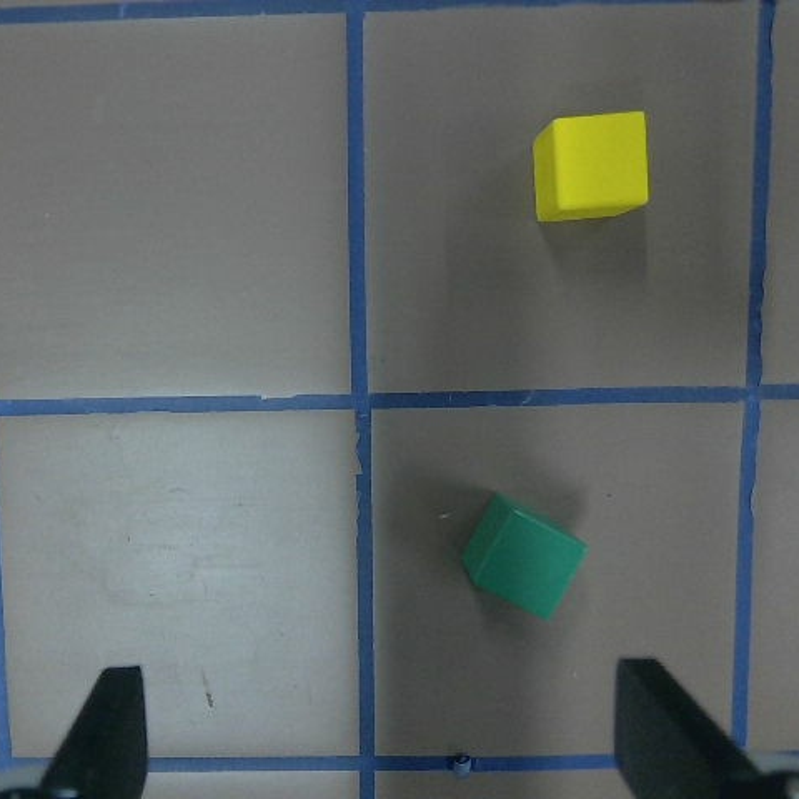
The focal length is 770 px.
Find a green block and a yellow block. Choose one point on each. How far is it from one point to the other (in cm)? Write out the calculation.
Green block: at (521, 558), depth ≈ 43.3 cm
Yellow block: at (593, 173), depth ≈ 41.5 cm
Difference in the image plane ≈ 21.3 cm
Depth difference = 43.3 - 41.5 = 1.8 cm
Distance = √(difference in the image plane² + depth difference²) = √(21.3² + 1.8²) = 21.4 cm
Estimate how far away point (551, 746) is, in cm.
49.6
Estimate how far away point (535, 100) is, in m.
0.458
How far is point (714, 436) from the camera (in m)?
0.475
